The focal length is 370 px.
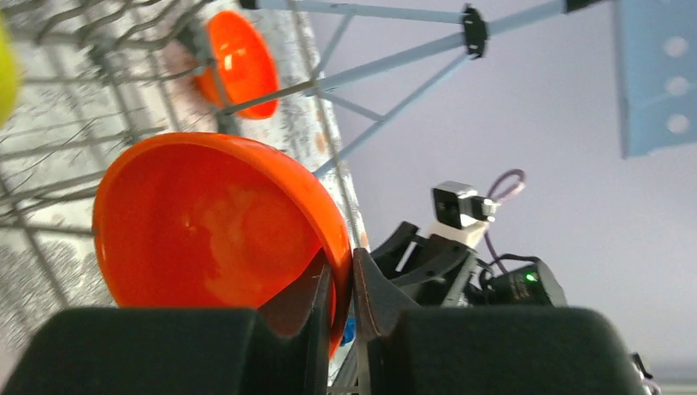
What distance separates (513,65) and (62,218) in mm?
717

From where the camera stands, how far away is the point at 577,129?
685mm

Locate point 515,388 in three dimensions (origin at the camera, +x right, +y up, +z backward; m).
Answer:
(0.014, -0.016, -0.030)

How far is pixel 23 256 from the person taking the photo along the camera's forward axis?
221 mm

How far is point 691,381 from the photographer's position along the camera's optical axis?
2.469 feet

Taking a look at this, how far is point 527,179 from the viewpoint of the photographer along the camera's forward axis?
2.418ft

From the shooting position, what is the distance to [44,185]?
240mm

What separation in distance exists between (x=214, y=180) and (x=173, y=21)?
0.990 ft

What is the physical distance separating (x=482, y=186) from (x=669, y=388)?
0.586 m

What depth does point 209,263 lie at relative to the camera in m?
0.176

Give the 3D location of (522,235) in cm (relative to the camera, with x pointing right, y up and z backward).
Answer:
(36.7, -8.1, -77.1)

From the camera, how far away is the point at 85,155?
268 millimetres

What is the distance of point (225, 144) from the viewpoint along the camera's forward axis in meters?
0.123

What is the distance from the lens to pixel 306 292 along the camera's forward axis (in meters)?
0.093

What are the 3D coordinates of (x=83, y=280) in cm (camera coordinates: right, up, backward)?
(-18.2, -5.7, -24.9)

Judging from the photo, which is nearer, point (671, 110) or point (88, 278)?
point (88, 278)

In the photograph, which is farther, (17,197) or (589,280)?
(589,280)

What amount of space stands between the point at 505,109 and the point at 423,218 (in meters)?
0.280

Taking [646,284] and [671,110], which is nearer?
[671,110]

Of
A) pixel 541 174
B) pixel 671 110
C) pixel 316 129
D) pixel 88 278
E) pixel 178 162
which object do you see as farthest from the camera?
pixel 541 174

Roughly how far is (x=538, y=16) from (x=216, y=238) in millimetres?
493

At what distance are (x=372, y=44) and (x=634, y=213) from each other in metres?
0.610

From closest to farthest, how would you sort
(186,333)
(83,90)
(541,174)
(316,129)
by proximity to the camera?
1. (186,333)
2. (83,90)
3. (316,129)
4. (541,174)
